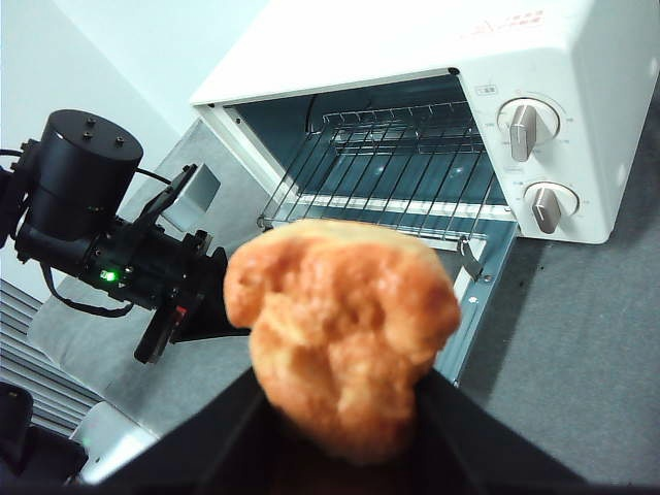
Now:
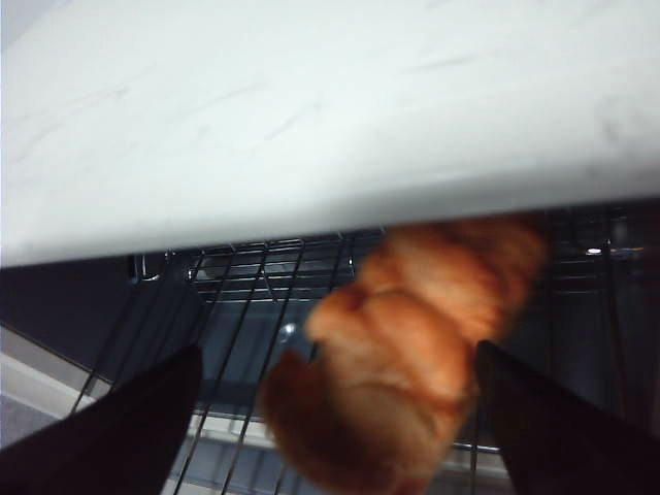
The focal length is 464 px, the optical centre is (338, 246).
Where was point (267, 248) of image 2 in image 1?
[378, 125]
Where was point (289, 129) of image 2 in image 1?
[389, 57]
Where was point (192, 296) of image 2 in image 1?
[332, 149]
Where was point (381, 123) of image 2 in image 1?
[407, 57]
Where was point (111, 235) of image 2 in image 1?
[344, 80]
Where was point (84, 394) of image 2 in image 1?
[283, 181]
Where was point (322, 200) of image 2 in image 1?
[393, 72]
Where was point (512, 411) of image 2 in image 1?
on the gripper
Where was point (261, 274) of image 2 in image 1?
[372, 140]
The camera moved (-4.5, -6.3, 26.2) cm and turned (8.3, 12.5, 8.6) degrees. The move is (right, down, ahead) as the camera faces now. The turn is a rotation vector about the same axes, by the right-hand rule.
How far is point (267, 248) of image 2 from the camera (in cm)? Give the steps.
In image 1: (378, 125)
Lens distortion: small
Corrected for the turn = (378, 125) rotated by (-8.3, -12.5, -8.6) degrees = (264, 197)
Disparity in y = 197 - 248 = -51 px
Pixels from centre = 197 - 246 = -49 px
Depth = (focal length · move down - pixels from centre · move ahead) / disparity = (464 · (-6.3) - (-49) · 26.2) / (-51) = (-2923.2 - (-1283.8)) / (-51) = -1639.4 / (-51) = 32.1 cm
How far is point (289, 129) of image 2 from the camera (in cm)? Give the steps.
In image 1: (389, 57)
Lens distortion: small
Corrected for the turn = (389, 57) rotated by (-8.3, -12.5, -8.6) degrees = (265, 133)
Disparity in x = 265 - 289 = -24 px
Pixels from centre = 265 - 338 = -73 px
Depth = (focal length · move right - pixels from centre · move ahead) / disparity = (464 · (-4.5) - (-73) · 26.2) / (-24) = (-2088 - (-1912.6)) / (-24) = -175.4 / (-24) = 7.3 cm
